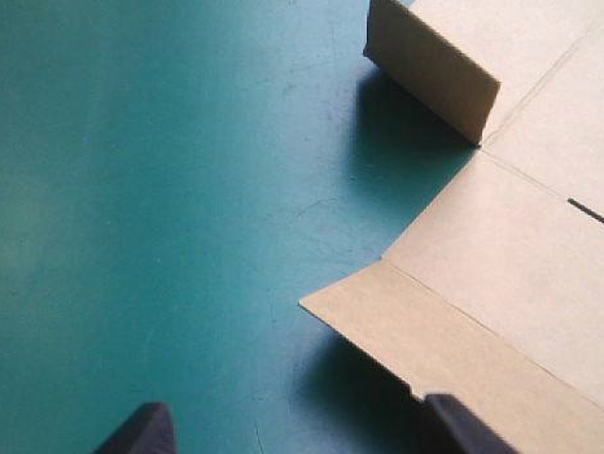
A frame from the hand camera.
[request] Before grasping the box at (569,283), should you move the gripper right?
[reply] Yes.
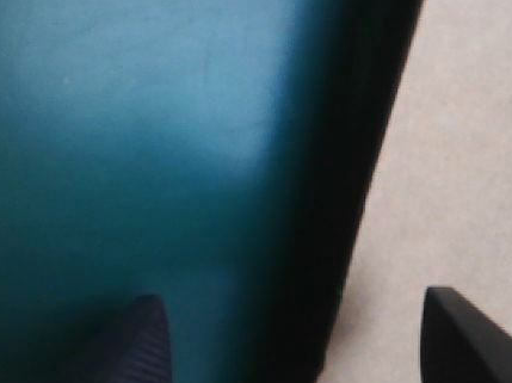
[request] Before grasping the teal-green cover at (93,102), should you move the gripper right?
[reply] No.
